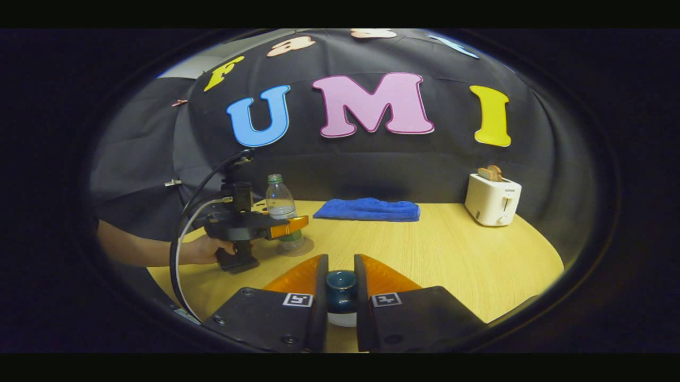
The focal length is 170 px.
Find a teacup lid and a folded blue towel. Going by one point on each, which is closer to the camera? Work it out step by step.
Teacup lid: at (341, 284), depth ~ 9.6 cm
Folded blue towel: at (367, 210), depth ~ 58.1 cm
Compare the depths: 9.6 < 58.1
Answer: teacup lid
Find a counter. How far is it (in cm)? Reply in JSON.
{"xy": [451, 254], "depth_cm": 31.5}
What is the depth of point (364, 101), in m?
0.491
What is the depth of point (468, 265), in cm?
26.3
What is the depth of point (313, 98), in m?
0.530
